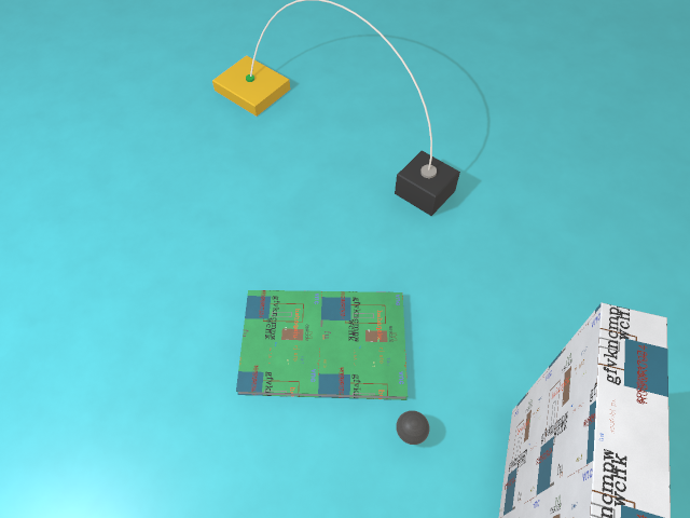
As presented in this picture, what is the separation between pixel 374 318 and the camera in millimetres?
824

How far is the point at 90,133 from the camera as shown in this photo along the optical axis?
105.4 cm

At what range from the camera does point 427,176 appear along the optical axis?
91.4 centimetres

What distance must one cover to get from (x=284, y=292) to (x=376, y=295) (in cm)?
14.1

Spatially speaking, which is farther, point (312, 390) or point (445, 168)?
point (445, 168)

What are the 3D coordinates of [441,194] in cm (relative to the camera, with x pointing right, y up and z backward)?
(15.5, 10.4, -91.5)

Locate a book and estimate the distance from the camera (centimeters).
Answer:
(323, 345), 80.1 centimeters

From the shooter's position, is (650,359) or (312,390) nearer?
(650,359)

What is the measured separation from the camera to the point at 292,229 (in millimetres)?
929

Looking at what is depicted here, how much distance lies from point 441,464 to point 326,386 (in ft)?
0.586

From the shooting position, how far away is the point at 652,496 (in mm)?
421

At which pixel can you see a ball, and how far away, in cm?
(412, 427), 71.3 cm

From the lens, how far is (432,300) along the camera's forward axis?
33.76 inches

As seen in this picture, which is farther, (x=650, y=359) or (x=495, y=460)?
(x=495, y=460)

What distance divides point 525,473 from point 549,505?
0.360 feet

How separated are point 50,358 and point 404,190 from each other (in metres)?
0.617

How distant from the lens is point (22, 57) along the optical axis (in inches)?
46.49

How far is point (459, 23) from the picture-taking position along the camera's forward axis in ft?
3.996

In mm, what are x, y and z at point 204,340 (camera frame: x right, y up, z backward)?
(-211, -122, -821)
